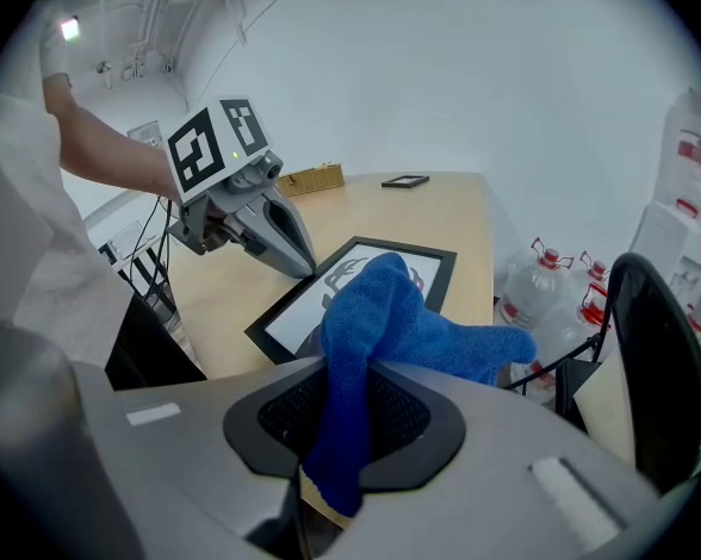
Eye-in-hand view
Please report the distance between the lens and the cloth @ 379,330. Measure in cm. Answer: 10.6
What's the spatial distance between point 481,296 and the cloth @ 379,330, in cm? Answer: 12.3
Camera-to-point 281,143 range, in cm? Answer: 106.0
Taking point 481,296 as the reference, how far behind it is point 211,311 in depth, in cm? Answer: 6.1
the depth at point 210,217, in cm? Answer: 14.2
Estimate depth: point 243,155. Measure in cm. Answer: 11.2
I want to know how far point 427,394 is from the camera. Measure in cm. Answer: 6.2
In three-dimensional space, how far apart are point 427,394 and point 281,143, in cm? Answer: 152.8
